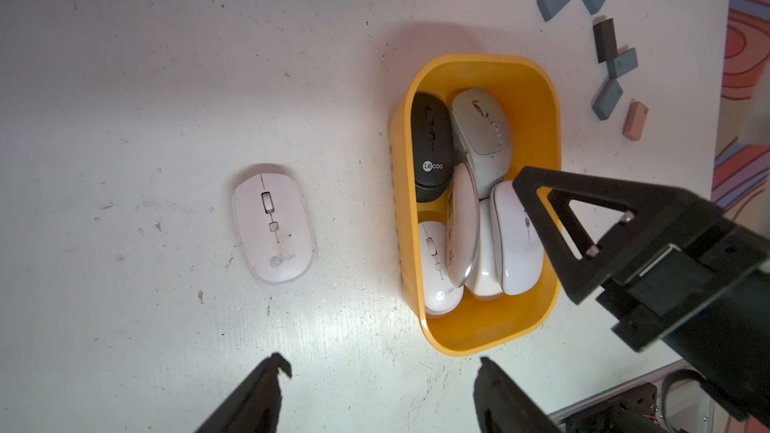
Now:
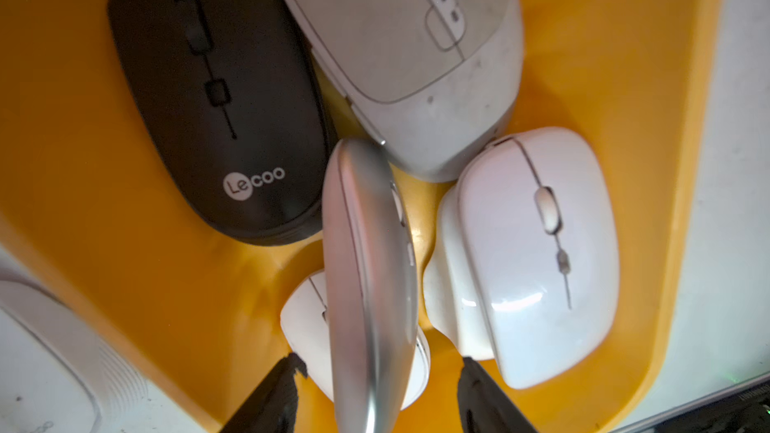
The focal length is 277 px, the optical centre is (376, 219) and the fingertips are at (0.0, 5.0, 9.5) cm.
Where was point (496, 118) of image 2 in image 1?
[504, 173]
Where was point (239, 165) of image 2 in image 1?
[431, 159]
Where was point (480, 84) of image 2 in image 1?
[503, 159]
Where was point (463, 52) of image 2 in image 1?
[502, 148]
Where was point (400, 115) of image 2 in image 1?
[482, 159]
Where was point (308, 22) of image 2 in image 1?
[461, 125]
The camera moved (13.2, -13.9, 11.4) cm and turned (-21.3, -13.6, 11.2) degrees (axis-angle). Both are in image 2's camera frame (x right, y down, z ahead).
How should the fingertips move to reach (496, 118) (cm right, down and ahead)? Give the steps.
Match in image 1: (504, 173)
Lens distortion: small
Corrected for the turn = (504, 173) rotated by (21.3, 13.6, -11.2) degrees = (603, -9)
Disparity in y = -9 - 118 = -127 px
Pixels from centre = -9 - 219 = -228 px
Depth = (focal length * move down - pixels from centre * move ahead) / disparity = (277 * (-13.9) - (-228) * 11.4) / (-127) = (-3850.3 - (-2599.2)) / (-127) = -1251.1 / (-127) = 9.9 cm
Right of the camera: about 4.3 cm
Down from the camera: about -3.4 cm
Offset = (right, down, depth) - fingertips = (4.3, -3.4, 9.9) - (0.0, 5.0, 9.5) = (4.3, -8.4, 0.4) cm
Between the fingers? no
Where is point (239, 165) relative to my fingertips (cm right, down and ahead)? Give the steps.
Match in image 1: (431, 159)
Lens distortion: small
Corrected for the turn = (431, 159) rotated by (21.3, 13.6, -11.2) degrees = (494, 3)
Disparity in x = 494 - 239 = 255 px
Pixels from centre = 494 - 376 = 118 px
Depth = (focal length * move right - pixels from centre * move ahead) / disparity = (277 * 13.2 - 118 * 11.4) / 255 = (3656.4 - 1345.2) / 255 = 2311.2 / 255 = 9.1 cm
Right of the camera = (x - centre x) * depth / focal length = (239 - 376) * 9.1 / 277 = -4.5 cm
Down from the camera = (y - centre y) * depth / focal length = (165 - 219) * 9.1 / 277 = -1.8 cm
Offset = (right, down, depth) - fingertips = (-4.5, -1.8, 9.1) - (0.0, 5.0, 9.5) = (-4.5, -6.8, -0.4) cm
Between the fingers? no
